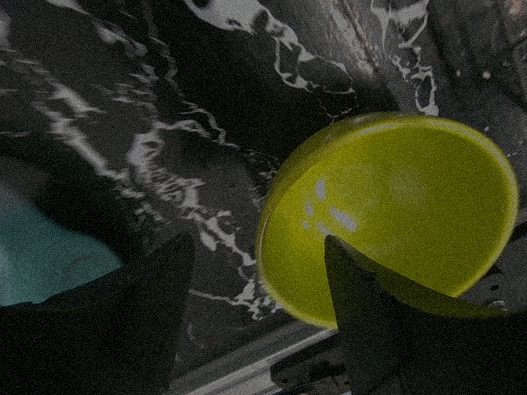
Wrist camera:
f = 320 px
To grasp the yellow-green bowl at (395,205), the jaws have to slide right.
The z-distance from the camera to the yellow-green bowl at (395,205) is 17.4 cm.
